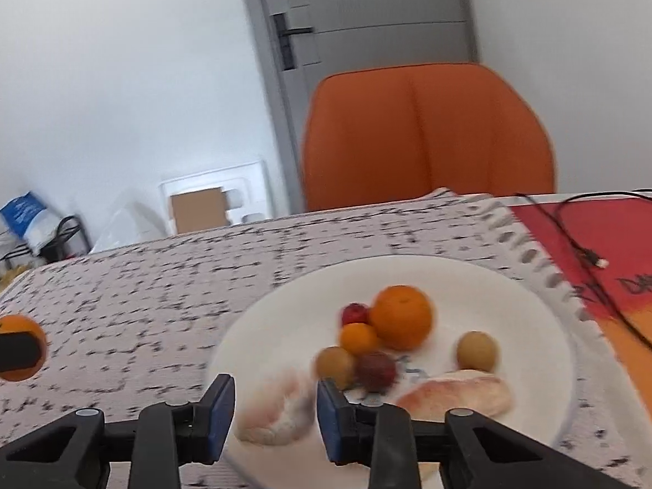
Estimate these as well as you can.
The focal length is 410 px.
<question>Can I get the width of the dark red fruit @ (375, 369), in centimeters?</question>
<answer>around 2.3cm</answer>
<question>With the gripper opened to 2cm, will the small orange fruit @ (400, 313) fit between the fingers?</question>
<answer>nope</answer>
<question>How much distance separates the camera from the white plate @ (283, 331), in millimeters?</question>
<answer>around 266mm</answer>
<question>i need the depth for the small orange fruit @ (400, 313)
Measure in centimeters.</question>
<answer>around 23.3cm</answer>
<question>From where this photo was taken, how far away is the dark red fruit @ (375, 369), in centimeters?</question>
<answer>around 21.9cm</answer>
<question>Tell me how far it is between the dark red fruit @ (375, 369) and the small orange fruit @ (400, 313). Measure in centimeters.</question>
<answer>around 3.7cm</answer>
